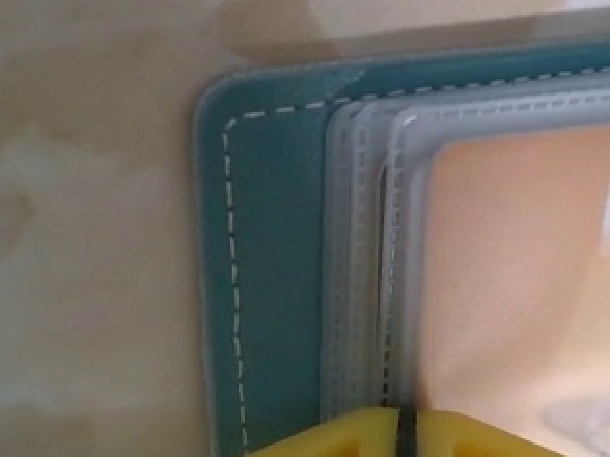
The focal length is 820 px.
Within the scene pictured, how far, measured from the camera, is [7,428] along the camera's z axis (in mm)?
87

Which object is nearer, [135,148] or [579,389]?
[135,148]

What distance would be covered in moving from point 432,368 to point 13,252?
44 mm

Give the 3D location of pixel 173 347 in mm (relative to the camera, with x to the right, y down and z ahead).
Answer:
(-14, 12, 89)

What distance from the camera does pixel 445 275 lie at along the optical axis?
85mm

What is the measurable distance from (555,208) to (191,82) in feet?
0.131

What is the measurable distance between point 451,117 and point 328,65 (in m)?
0.013

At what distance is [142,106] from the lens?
7.6 cm

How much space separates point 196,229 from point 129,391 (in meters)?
0.019

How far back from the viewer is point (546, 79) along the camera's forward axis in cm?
8.4

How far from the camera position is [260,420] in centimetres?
9.6

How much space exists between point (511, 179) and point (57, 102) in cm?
4.4

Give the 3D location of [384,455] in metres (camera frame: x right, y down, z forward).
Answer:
(0.008, 0.021, 0.079)

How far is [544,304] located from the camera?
9.1 centimetres

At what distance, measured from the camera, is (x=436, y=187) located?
0.262ft

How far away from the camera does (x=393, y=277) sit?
85 millimetres

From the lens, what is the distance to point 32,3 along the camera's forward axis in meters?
0.068

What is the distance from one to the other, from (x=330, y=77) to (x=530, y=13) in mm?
24

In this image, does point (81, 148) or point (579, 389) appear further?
point (579, 389)

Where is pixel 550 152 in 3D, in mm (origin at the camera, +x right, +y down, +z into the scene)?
(25, -8, 82)
